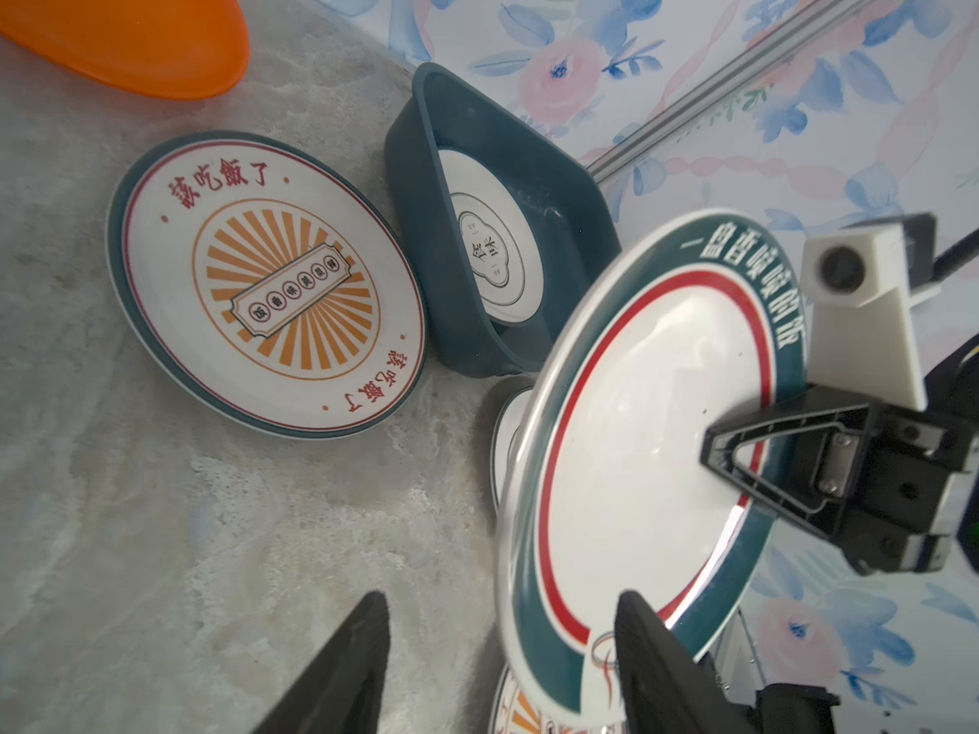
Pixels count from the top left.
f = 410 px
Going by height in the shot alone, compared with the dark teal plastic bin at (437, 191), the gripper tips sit lower.
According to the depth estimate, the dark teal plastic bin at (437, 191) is 29.8 cm from the camera.
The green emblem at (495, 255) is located 36.2 cm from the end effector's fingertips.
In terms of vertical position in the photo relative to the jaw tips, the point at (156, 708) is further down.
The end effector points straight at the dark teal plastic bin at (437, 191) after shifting 5.0 cm to the left and 6.4 cm up.
